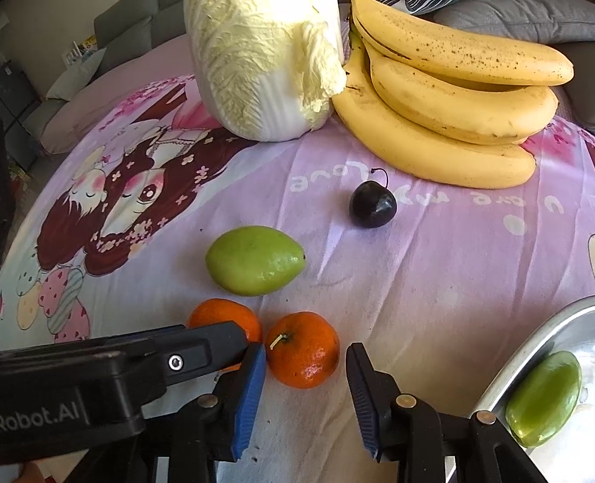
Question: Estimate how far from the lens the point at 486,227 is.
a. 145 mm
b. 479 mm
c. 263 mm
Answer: a

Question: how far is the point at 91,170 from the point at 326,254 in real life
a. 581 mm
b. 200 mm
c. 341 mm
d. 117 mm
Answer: c

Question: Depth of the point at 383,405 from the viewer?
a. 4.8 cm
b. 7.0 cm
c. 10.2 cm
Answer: b

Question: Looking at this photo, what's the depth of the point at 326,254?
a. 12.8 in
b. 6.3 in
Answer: b

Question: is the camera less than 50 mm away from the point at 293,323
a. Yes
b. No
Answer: b

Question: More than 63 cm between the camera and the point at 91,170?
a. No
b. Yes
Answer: a

